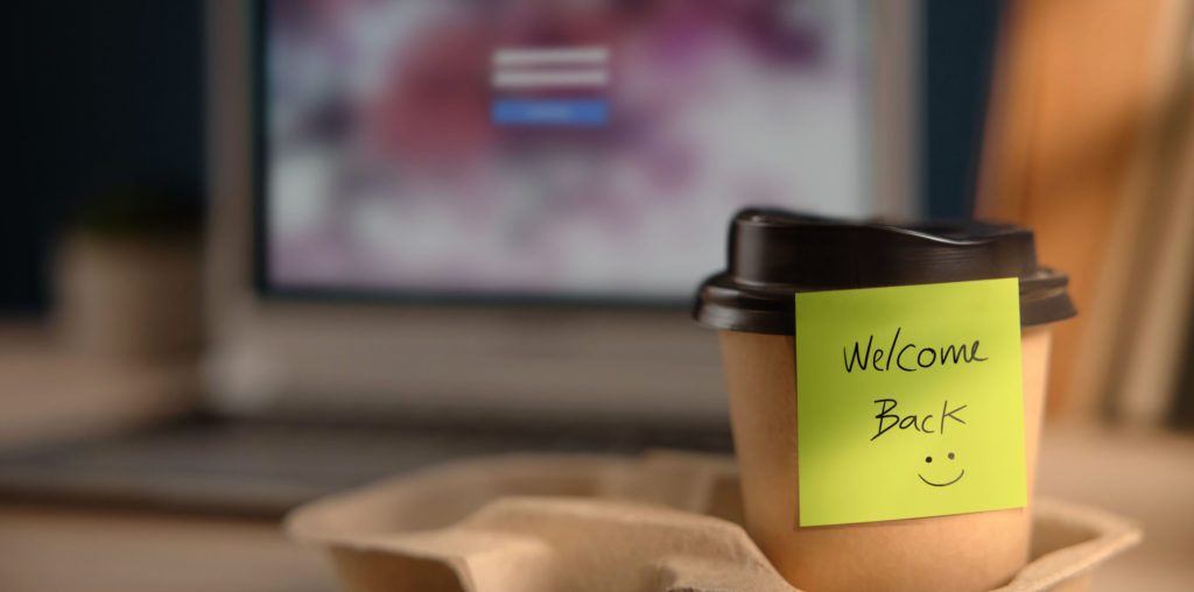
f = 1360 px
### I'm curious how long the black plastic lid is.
Approximately 8.2 cm

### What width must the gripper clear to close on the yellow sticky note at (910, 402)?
Approximately 5.8 cm

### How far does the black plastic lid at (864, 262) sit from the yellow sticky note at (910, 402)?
Approximately 3.5 cm

